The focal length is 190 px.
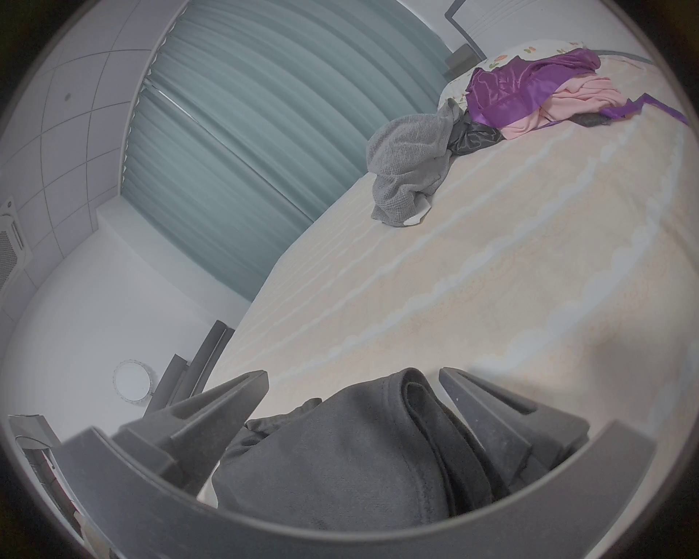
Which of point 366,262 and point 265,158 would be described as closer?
point 366,262

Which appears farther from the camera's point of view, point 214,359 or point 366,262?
point 214,359

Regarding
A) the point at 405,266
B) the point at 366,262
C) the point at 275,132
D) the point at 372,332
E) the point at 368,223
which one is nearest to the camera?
the point at 372,332

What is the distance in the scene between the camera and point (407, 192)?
0.23 metres

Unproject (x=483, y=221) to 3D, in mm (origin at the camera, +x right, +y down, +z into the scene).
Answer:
(129, -56, 153)

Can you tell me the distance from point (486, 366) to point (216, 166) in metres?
2.02

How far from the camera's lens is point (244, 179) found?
1365 millimetres

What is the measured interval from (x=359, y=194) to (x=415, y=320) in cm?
65.4

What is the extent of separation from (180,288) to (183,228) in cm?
72.0

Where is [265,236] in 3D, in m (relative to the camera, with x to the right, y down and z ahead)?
(-0.805, -0.422, 1.717)

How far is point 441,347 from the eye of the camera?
11.9 cm

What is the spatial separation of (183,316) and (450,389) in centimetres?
285.5

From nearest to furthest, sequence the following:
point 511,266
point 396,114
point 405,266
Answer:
point 511,266 < point 405,266 < point 396,114

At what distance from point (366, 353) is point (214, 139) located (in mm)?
1937

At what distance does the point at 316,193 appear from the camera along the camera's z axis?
1.42 m

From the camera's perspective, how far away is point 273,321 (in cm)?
45.7

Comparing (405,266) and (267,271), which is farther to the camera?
(267,271)

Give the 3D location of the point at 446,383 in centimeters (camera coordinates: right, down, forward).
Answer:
(5.1, 5.4, 8.4)

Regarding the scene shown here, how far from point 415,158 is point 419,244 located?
0.15 meters

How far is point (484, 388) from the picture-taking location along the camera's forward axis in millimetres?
65

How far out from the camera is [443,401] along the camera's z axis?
0.09 m

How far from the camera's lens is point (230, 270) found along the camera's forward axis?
2.08 m

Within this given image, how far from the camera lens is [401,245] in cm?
23.8
